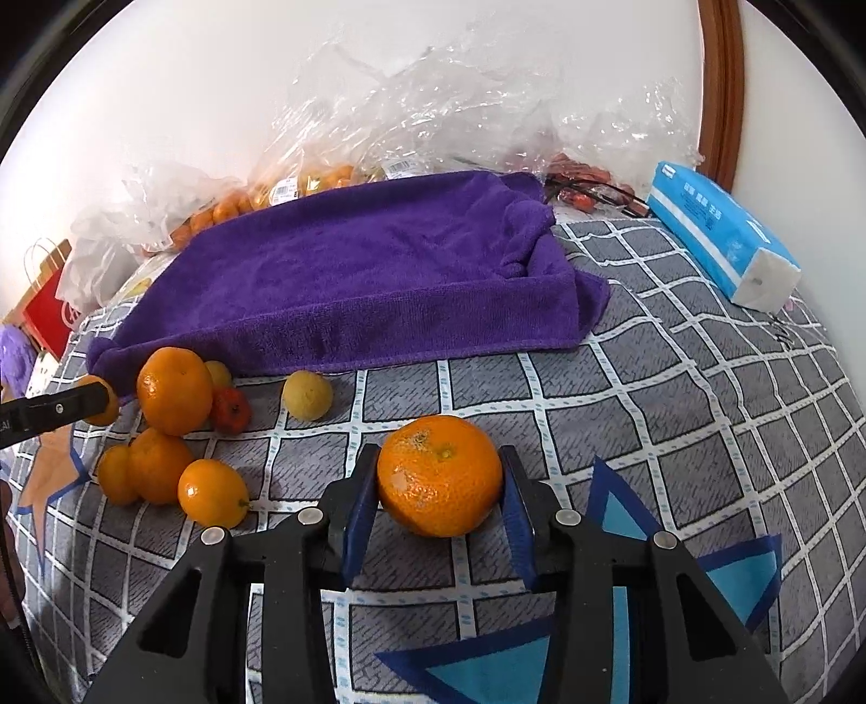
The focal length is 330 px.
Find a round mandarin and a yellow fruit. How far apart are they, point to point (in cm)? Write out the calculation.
Round mandarin: pixel (440, 476), depth ~ 9.2 cm
Yellow fruit: pixel (308, 393), depth ~ 14.4 cm
Difference in the image plane ~ 6.3 cm
Depth difference = 14.4 - 9.2 = 5.2 cm
Straight-line distance = sqrt(difference in the image plane**2 + depth difference**2) = sqrt(6.3**2 + 5.2**2) = 8.2 cm
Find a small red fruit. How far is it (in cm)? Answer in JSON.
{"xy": [230, 409], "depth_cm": 14.3}
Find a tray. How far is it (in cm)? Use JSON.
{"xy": [367, 270], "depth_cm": 22.9}
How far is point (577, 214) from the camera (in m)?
0.281
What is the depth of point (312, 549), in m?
0.067
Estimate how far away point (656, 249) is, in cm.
21.8
